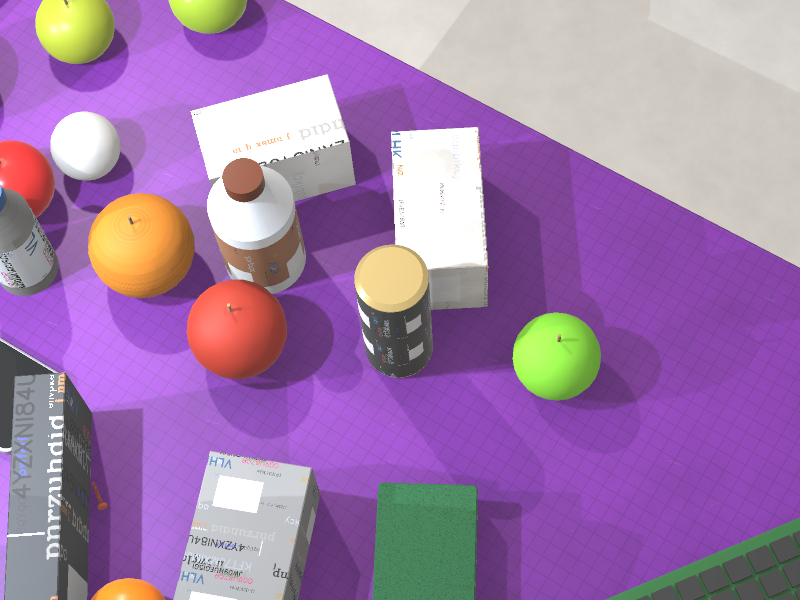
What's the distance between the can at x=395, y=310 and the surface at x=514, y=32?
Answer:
I'd say 115.5 cm.
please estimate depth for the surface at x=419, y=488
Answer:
I'd say 110.6 cm.
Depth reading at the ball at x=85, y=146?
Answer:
Approximately 122.1 cm.
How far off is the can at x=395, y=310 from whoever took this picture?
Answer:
Its depth is about 106.3 cm.
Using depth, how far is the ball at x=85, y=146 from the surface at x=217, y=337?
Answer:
They're about 21.2 cm apart.
